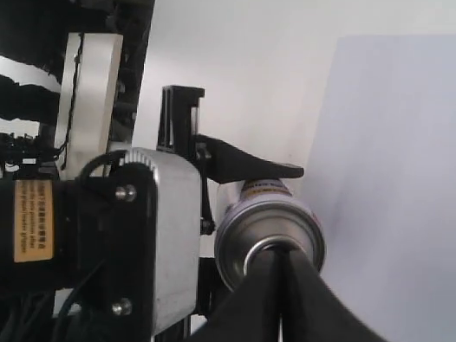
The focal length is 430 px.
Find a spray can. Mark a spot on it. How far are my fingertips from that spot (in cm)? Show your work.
Where the fingertips would meet: pixel (280, 305), depth ≈ 12.0 cm
Spray can: pixel (261, 217), depth ≈ 23.5 cm
Forward = object depth - fingertip depth = 23.5 - 12.0 = 11.5 cm
Right of the fingertips ≈ -0.9 cm
Down from the fingertips ≈ -1.6 cm
Total distance = √(forward² + right² + down²) = √(11.5² + (-0.9)² + (-1.6)²) = 11.6 cm
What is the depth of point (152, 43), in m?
0.781
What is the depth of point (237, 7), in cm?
50.0
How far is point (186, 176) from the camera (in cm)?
19.0
